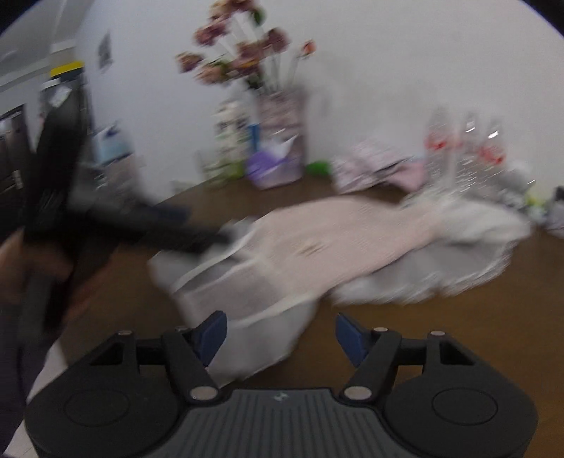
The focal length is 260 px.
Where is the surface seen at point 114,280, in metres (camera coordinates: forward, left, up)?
(0.367, 0.282, -0.043)

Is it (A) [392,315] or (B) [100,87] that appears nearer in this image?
(A) [392,315]

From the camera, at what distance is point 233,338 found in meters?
0.253

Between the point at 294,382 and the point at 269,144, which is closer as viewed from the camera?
the point at 294,382

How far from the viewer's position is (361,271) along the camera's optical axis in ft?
1.040

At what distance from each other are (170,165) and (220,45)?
801 millimetres

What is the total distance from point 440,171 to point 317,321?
55.3 cm

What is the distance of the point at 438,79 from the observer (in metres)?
0.464

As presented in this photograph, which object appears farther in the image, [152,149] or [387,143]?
[152,149]

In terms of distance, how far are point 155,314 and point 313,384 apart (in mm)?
212

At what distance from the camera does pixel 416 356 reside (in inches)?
3.02

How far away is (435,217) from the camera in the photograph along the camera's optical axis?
1.274 feet

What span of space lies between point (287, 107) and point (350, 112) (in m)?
0.185

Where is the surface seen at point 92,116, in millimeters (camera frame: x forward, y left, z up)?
(1812, 1925, 1379)

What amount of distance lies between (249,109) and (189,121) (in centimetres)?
54.2

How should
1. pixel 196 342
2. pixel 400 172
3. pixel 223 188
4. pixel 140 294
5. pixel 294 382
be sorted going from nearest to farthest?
pixel 196 342, pixel 294 382, pixel 140 294, pixel 400 172, pixel 223 188

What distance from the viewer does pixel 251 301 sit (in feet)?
0.965

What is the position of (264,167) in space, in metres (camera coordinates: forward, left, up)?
(0.635, 0.052, 0.221)

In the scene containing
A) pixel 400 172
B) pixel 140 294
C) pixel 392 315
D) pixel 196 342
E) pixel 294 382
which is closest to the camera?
pixel 196 342

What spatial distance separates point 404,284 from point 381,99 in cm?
55.8

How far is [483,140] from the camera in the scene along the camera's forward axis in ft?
1.464

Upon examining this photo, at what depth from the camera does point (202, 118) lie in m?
1.026

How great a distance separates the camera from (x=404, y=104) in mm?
559
